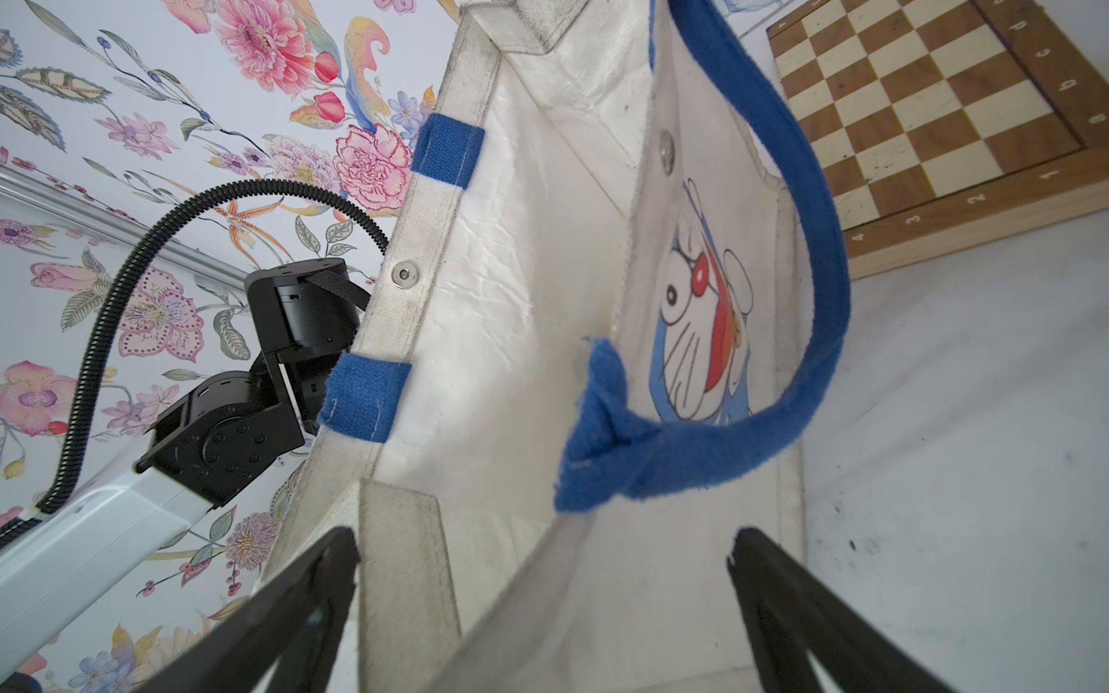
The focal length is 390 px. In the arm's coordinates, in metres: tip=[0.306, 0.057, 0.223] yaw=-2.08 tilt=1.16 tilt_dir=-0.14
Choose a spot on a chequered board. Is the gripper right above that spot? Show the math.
Chequered board: pixel (922, 111)
Where the gripper would land: (771, 578)
Offset right in the picture ≈ 0.161 m
Offset up in the picture ≈ 0.228 m
Picture right, in the arm's axes = (cos(yaw), sin(yaw)) = (cos(-2.08), sin(-2.08)) = (-0.487, -0.873)
Picture up, in the arm's axes = (-sin(yaw), cos(yaw)) = (0.873, -0.487)
Move = offset right · picture right + offset up · picture up = 0.161 · (-0.487, -0.873) + 0.228 · (0.873, -0.487) = (0.121, -0.252) m
New position = tip + move = (0.306, 0.057) + (0.121, -0.252) = (0.427, -0.195) m
Length of the move = √(0.121² + (-0.252)²) = 0.280 m
Lined up (within 0.02 m)? 0.280 ≥ 0.02, so no
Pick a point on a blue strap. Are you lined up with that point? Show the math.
Blue strap: pixel (364, 381)
Where the gripper would land: (771, 578)
Offset right in the picture ≈ -0.121 m
Offset up in the picture ≈ 0.079 m
Picture right, in the arm's axes = (cos(yaw), sin(yaw)) = (cos(-2.08), sin(-2.08)) = (-0.487, -0.873)
Picture up, in the arm's axes = (-sin(yaw), cos(yaw)) = (0.873, -0.487)
Move = offset right · picture right + offset up · picture up = -0.121 · (-0.487, -0.873) + 0.079 · (0.873, -0.487) = (0.128, 0.067) m
New position = tip + move = (0.306, 0.057) + (0.128, 0.067) = (0.434, 0.124) m
Length of the move = √(0.128² + 0.067²) = 0.144 m
Lined up (within 0.02 m)? 0.144 ≥ 0.02, so no
